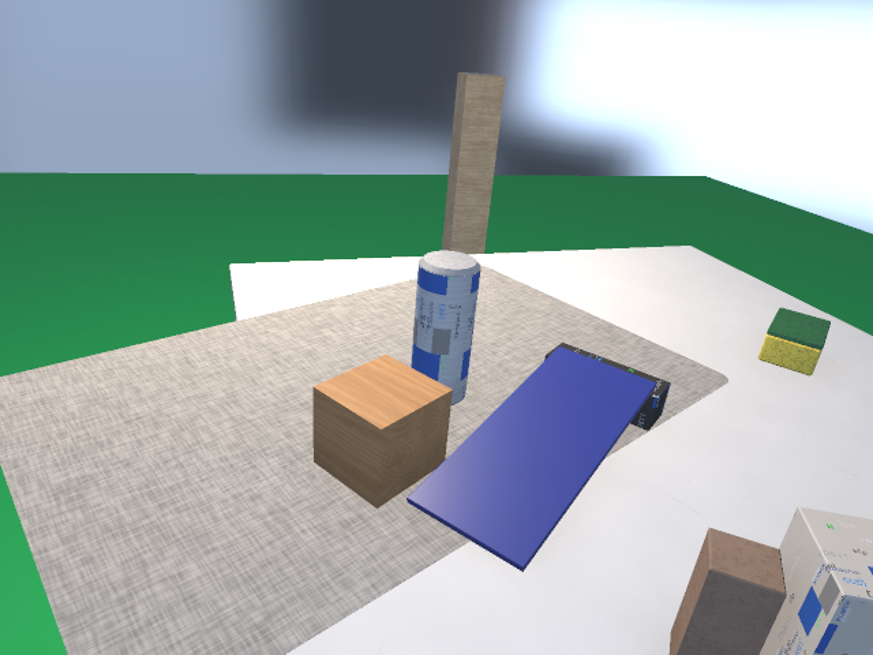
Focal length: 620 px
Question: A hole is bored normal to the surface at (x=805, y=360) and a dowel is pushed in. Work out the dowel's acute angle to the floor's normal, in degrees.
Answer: 90

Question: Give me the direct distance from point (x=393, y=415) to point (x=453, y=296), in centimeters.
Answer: 13

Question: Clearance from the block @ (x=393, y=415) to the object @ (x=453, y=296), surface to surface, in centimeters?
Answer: 4

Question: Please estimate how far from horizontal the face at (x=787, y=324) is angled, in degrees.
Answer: 0

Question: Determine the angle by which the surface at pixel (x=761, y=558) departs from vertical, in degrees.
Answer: 90

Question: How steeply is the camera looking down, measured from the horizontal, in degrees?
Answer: 26

